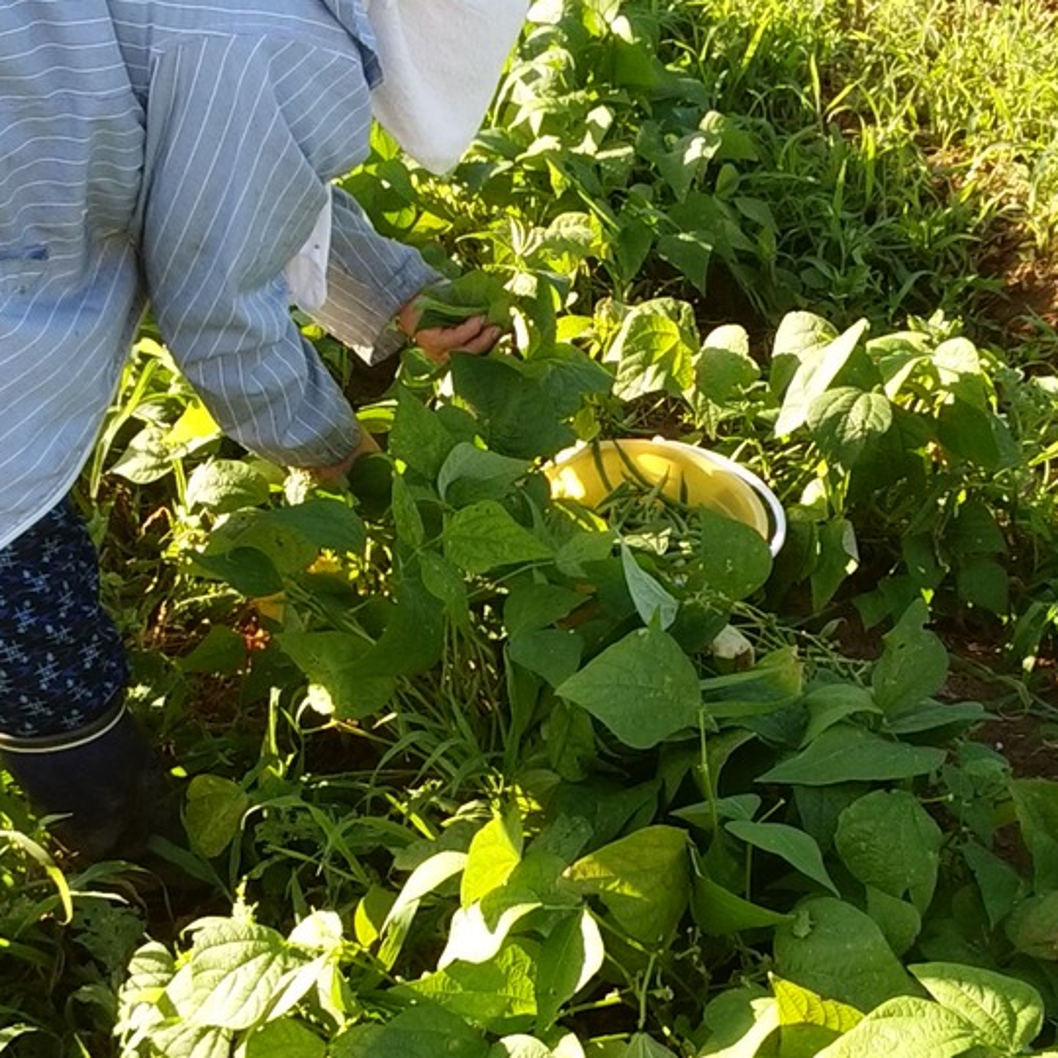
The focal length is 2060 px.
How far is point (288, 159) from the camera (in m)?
1.557
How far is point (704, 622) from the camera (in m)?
1.730
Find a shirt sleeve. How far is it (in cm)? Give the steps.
Pixel: (245, 230)
Edges: (234, 38), (259, 453)
Size in the image = √((259 − 234)² + (453 − 38)²) = 416 px
True size ≈ 31.8 cm
Depth = focal length × true size / size in the image = 2060 × 31.8 / 416 = 157.5 cm
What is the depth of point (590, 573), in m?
1.733
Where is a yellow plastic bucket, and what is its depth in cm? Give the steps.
Pixel: (669, 480)
Edges: (555, 457), (780, 506)
Size in the image = √((780 − 555)² + (506 − 457)²) = 230 px
True size ≈ 22.7 cm
Depth = focal length × true size / size in the image = 2060 × 22.7 / 230 = 203.3 cm
